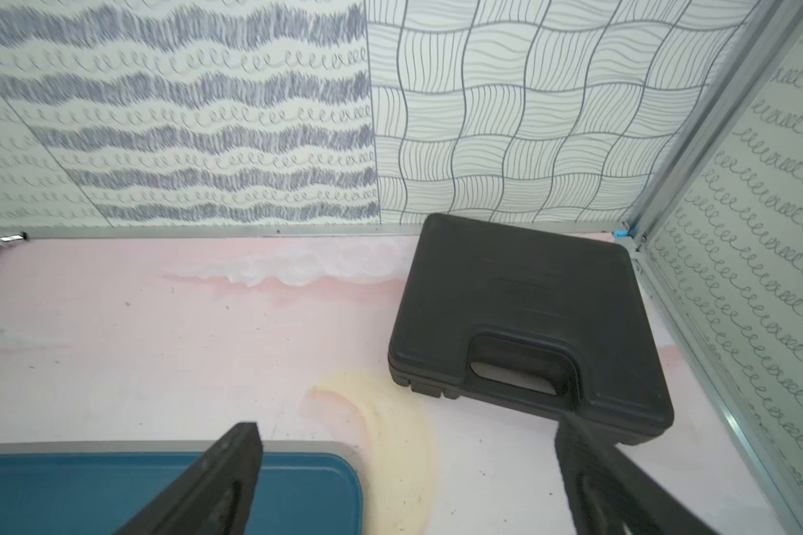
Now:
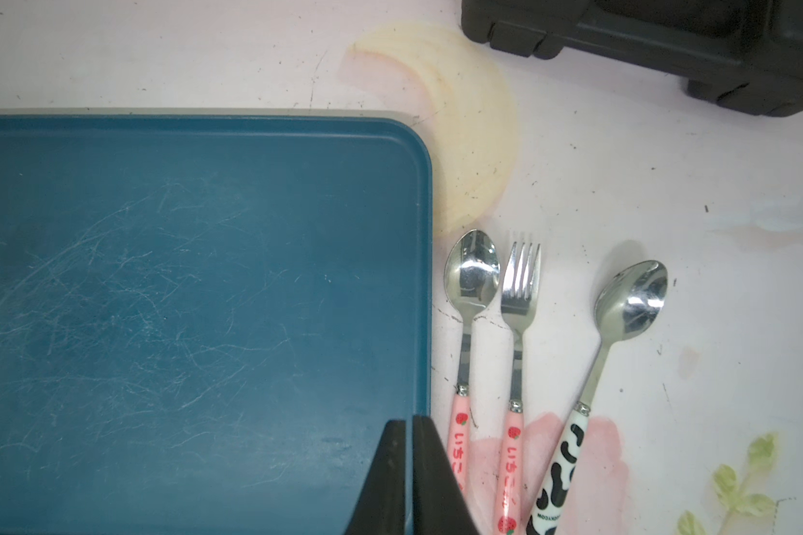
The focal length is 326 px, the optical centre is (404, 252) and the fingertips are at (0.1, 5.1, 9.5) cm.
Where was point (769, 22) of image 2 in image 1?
[580, 393]
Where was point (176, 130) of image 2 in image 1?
[153, 464]
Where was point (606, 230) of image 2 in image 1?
out of view
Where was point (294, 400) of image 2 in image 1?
out of view
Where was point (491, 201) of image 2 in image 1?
[417, 533]
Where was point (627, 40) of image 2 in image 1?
[499, 397]
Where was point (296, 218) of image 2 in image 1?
out of view
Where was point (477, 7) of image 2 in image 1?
[396, 372]
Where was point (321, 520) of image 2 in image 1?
out of view
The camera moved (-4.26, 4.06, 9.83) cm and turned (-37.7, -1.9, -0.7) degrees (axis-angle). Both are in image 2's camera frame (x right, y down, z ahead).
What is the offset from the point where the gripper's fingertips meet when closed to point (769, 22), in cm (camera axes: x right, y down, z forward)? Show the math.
Match in image 1: (580, 393)
Lens distortion: small
Without the rotation = (580, 393) rotated by (37.7, 1.9, 0.7) degrees = (584, 171)
Disparity in x = 584 - 769 = -185 px
Pixels from centre = 584 - 404 = 180 px
Depth = (focal length * move right - pixels from centre * move ahead) / disparity = (326 * (-4.26) - 180 * 9.83) / (-185) = (-1388.76 - 1769.4) / (-185) = -3158.16 / (-185) = 17.1 cm
Right of the camera ~ 19.3 cm
Down from the camera ~ -11.3 cm
Offset = (right, down, depth) - fingertips = (19.3, -11.3, 17.1) - (0.1, 5.1, 9.5) = (19.2, -16.4, 7.6) cm
Would the fingertips close on that exact spot? no
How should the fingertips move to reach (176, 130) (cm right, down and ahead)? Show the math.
Match in image 1: (153, 464)
Lens distortion: small, but non-square pixels can throw off triangulation
Depth ~ 23.3 cm
Right of the camera ~ -16.4 cm
Down from the camera ~ -8.2 cm
Offset = (right, down, depth) - fingertips = (-16.4, -8.2, 23.3) - (0.1, 5.1, 9.5) = (-16.5, -13.3, 13.8) cm
Would the fingertips close on that exact spot? no
